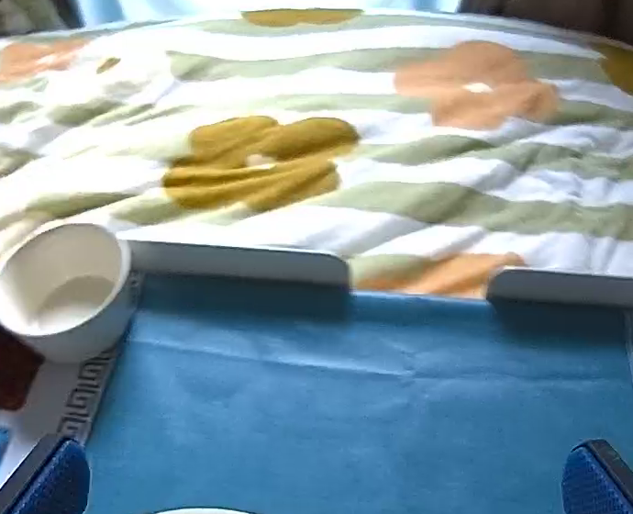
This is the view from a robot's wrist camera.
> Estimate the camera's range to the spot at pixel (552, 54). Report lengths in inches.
Its depth is about 38.3 inches.
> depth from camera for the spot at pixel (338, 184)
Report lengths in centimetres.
76.8 centimetres.
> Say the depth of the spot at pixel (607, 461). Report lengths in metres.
Somewhere near 0.092 metres.
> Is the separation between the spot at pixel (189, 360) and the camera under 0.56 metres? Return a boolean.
True
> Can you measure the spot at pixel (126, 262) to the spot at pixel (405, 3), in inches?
The distance is about 48.7 inches.
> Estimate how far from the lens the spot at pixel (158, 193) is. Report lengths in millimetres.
I'd estimate 774 millimetres.
